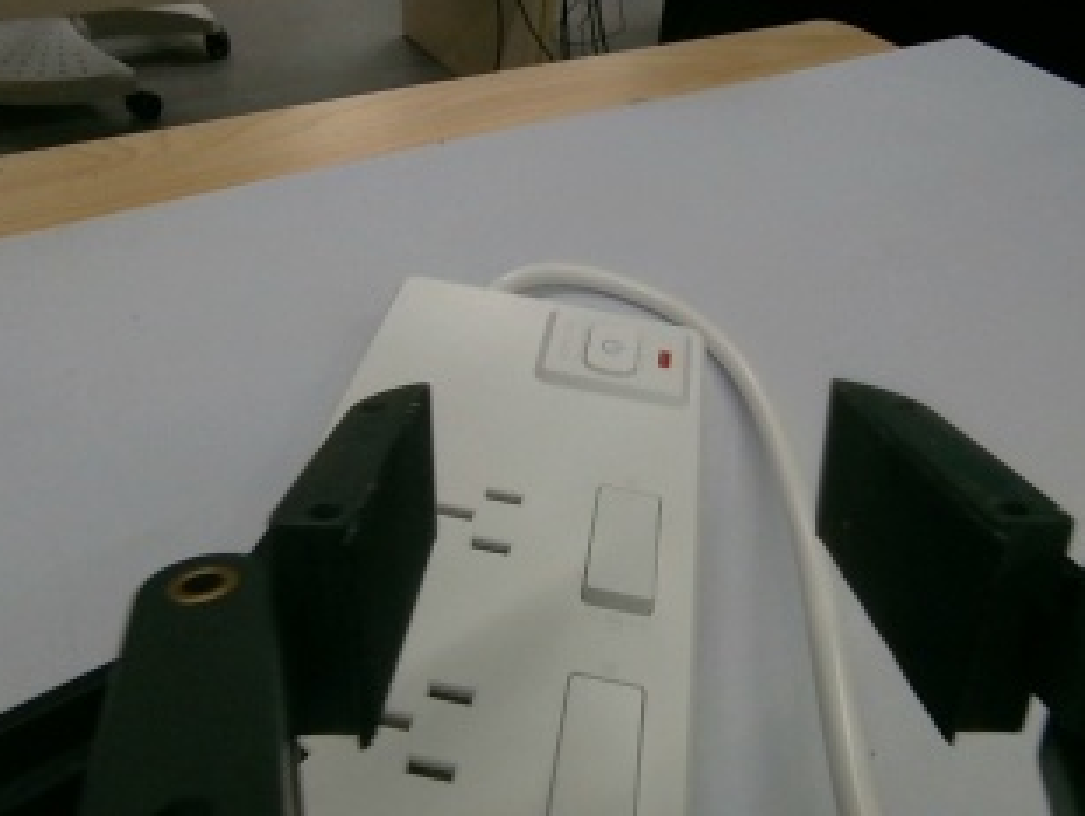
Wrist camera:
How much jaw opening does the switch near column 617, row 586 require? Best guess: 13 millimetres.
I want to know how far the switch near column 617, row 586 is from the camera. 149 millimetres, roughly.
